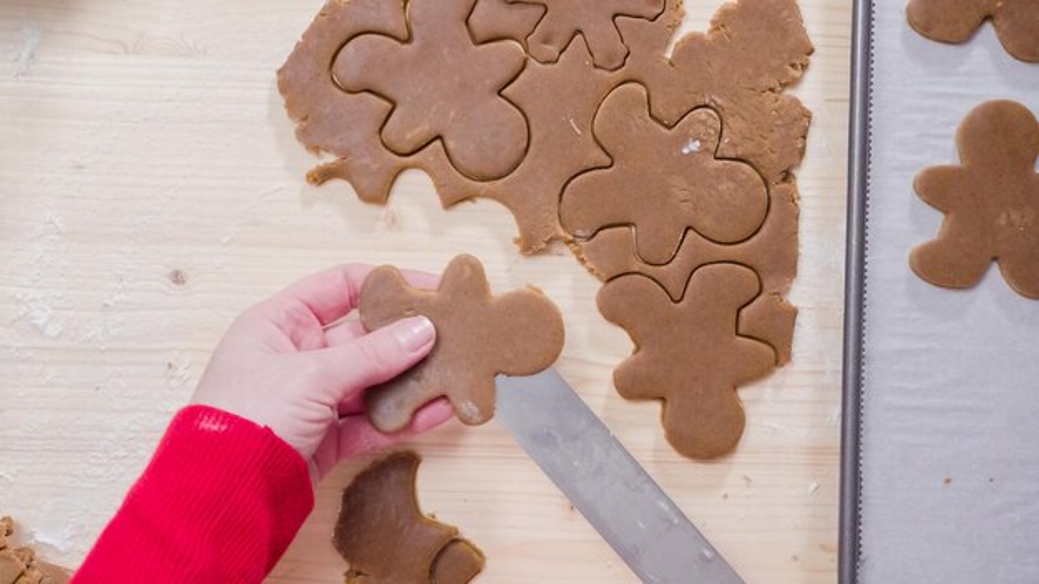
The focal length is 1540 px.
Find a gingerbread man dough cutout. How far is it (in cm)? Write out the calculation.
Location: (664, 181)
Edge pixels: (575, 178), (767, 206)
Span in the image = sqrt((767 - 575)^2 + (206 - 178)^2) = 194 px
Physical span: about 10.0 cm
Distance from the camera = focal length * physical span / span in the image = 1540 * 10.0 / 194 = 79.4 cm
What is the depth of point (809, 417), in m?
0.783
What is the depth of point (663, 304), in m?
0.783
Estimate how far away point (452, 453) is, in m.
0.787
